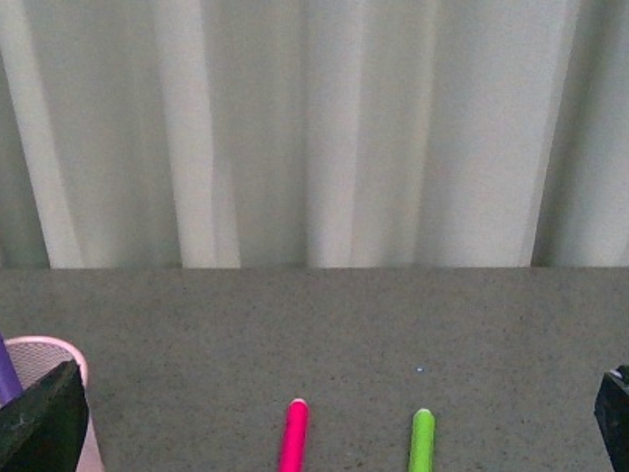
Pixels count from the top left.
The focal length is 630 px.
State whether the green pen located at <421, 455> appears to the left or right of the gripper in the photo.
Right

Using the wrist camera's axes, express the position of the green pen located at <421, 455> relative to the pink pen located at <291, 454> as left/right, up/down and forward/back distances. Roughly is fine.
Right: 4 in, then down: 0 in, then back: 0 in

